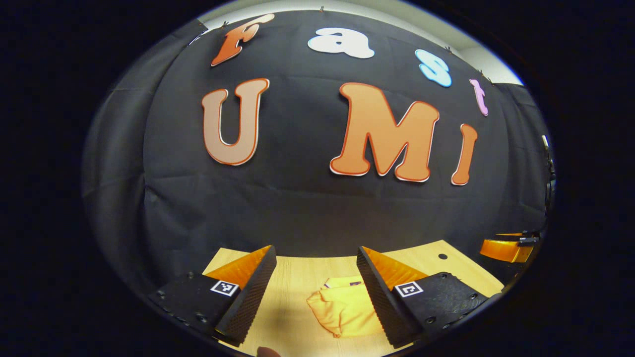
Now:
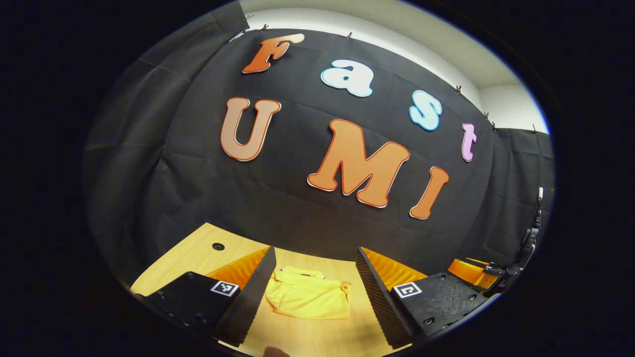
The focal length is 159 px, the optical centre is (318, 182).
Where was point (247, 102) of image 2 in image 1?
[224, 92]
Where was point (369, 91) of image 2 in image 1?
[370, 52]
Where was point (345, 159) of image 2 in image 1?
[371, 130]
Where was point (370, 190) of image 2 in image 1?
[408, 162]
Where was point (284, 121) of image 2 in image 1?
[278, 99]
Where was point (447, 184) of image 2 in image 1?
[477, 141]
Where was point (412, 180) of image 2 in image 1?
[447, 144]
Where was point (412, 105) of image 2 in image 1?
[420, 63]
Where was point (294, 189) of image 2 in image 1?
[314, 183]
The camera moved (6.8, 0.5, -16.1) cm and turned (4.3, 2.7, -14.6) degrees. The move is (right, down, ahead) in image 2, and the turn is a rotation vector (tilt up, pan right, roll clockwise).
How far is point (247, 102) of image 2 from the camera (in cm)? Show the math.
In image 1: (224, 92)
Lens distortion: too large to triangulate
Depth by eye ~ 56.6 cm
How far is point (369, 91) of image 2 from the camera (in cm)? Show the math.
In image 1: (370, 52)
Lens distortion: too large to triangulate
Depth by eye ~ 55.5 cm
